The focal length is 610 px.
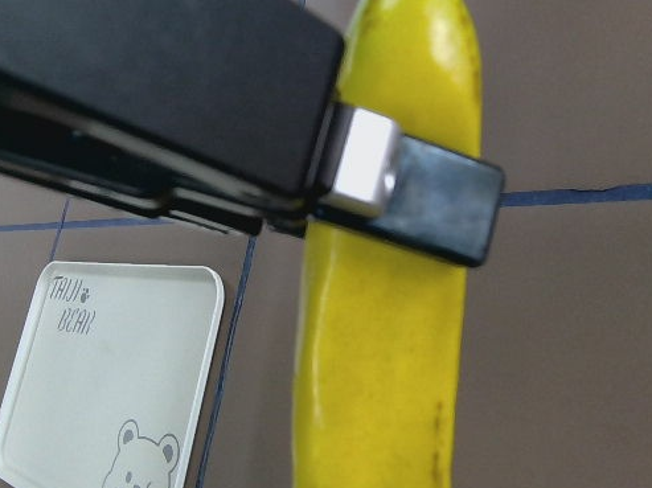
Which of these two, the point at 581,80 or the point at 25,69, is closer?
the point at 25,69

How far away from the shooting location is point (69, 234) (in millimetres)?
807

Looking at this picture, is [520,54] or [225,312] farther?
[225,312]

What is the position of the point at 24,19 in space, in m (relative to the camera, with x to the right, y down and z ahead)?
(-0.034, -0.026, 0.068)

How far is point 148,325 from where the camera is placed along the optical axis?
0.63 metres

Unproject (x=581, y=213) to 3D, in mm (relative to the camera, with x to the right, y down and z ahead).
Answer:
(155, -19, 374)

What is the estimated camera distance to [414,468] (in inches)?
4.45

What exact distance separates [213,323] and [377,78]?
466mm

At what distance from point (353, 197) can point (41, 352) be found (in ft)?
2.53

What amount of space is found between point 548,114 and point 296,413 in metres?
0.35

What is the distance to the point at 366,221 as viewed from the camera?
0.10 m

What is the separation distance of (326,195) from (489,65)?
1.299ft

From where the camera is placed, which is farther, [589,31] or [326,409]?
[589,31]

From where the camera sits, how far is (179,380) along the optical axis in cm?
57.1

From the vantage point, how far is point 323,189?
9.0 cm

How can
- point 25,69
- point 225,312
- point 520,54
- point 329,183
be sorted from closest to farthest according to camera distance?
point 25,69 → point 329,183 → point 520,54 → point 225,312

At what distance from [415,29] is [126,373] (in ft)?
1.93

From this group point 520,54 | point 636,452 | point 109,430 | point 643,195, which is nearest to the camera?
point 636,452

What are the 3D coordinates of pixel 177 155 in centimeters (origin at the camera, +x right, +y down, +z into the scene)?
(-2.0, -1.2, 8.0)

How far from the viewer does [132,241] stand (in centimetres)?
70.0

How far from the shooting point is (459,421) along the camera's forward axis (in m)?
0.39

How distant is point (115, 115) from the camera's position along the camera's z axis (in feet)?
0.24

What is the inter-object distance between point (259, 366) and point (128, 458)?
18.5 centimetres
